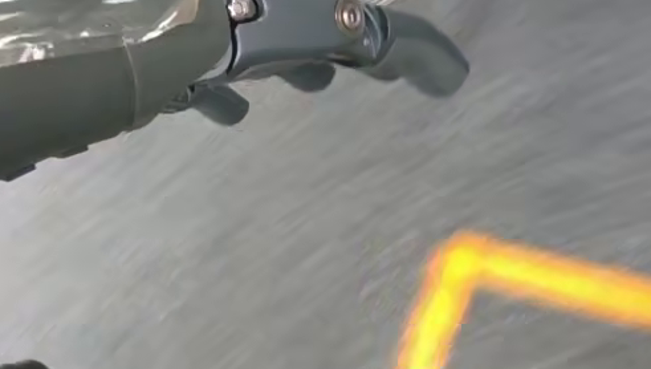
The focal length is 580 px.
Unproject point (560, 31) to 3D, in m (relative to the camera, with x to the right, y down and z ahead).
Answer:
(0.216, -0.140, 0.537)

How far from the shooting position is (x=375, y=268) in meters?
0.54

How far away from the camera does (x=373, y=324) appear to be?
523mm

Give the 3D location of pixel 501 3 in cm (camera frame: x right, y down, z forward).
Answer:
(17.4, -17.7, 57.8)

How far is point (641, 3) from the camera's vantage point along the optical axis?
0.51 metres

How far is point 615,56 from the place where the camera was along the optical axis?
19.83 inches

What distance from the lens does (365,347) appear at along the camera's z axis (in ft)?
1.70

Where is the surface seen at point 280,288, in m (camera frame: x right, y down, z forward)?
(-0.046, 0.108, 0.586)

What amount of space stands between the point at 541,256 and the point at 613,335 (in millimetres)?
80

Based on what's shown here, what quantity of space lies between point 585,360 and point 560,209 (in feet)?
0.41

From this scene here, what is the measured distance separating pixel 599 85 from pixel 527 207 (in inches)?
4.85

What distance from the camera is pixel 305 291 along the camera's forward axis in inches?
22.44

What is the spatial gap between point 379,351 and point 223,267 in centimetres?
21.0

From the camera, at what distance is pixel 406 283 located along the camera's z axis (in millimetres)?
522

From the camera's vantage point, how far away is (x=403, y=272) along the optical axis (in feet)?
1.73

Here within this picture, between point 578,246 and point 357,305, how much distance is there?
0.20 meters

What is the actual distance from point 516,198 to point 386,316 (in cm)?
15.6

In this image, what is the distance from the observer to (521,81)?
0.54 meters
